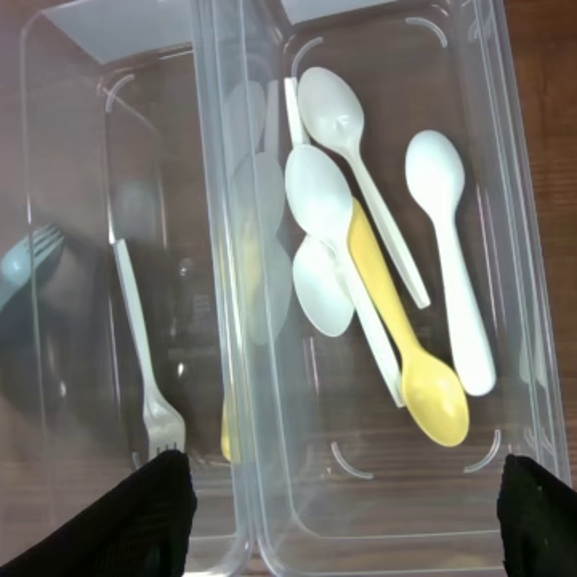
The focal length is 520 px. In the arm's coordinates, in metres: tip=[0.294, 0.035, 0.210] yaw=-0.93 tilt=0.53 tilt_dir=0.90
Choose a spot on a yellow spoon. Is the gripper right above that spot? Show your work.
Yellow spoon: pixel (433, 390)
Spot straight below the gripper: (400, 377)
Error right in the picture ~ 0.019 m
Error up in the picture ~ -0.007 m
Picture right, in the arm's axes = (cos(yaw), sin(yaw)) = (cos(-0.93), sin(-0.93)) = (0.598, -0.802)
Picture up, in the arm's axes = (-sin(yaw), cos(yaw)) = (0.802, 0.598)
Move = error right * picture right + error up * picture up = 0.019 * (0.598, -0.802) + (-0.007) * (0.802, 0.598) = (0.006, -0.019) m
New position = tip + move = (0.294, 0.035) + (0.006, -0.019) = (0.300, 0.016) m
Length of the move = sqrt(0.006**2 + (-0.019)**2) = 0.01992 m
Lined up (within 0.02 m)? 0.01992 < 0.02, so yes
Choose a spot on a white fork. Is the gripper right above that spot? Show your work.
White fork: pixel (162, 419)
Spot straight below the gripper: (400, 377)
Error right in the picture ~ -0.152 m
Error up in the picture ~ -0.030 m
Picture right, in the arm's axes = (cos(yaw), sin(yaw)) = (cos(-0.93), sin(-0.93)) = (0.598, -0.802)
Picture up, in the arm's axes = (-sin(yaw), cos(yaw)) = (0.802, 0.598)
Move = error right * picture right + error up * picture up = -0.152 * (0.598, -0.802) + (-0.030) * (0.802, 0.598) = (-0.115, 0.104) m
New position = tip + move = (0.294, 0.035) + (-0.115, 0.104) = (0.179, 0.139) m
Length of the move = sqrt((-0.115)**2 + 0.104**2) = 0.155 m
Lined up (within 0.02 m)? 0.155 >= 0.02, so no
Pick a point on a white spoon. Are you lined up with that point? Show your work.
White spoon: pixel (436, 177)
Spot straight below the gripper: (400, 377)
Error right in the picture ~ 0.022 m
Error up in the picture ~ 0.117 m
Picture right, in the arm's axes = (cos(yaw), sin(yaw)) = (cos(-0.93), sin(-0.93)) = (0.598, -0.802)
Picture up, in the arm's axes = (-sin(yaw), cos(yaw)) = (0.802, 0.598)
Move = error right * picture right + error up * picture up = 0.022 * (0.598, -0.802) + 0.117 * (0.802, 0.598) = (0.107, 0.052) m
New position = tip + move = (0.294, 0.035) + (0.107, 0.052) = (0.401, 0.087) m
Length of the move = sqrt(0.107**2 + 0.052**2) = 0.119 m
Lined up (within 0.02 m)? 0.119 >= 0.02, so no
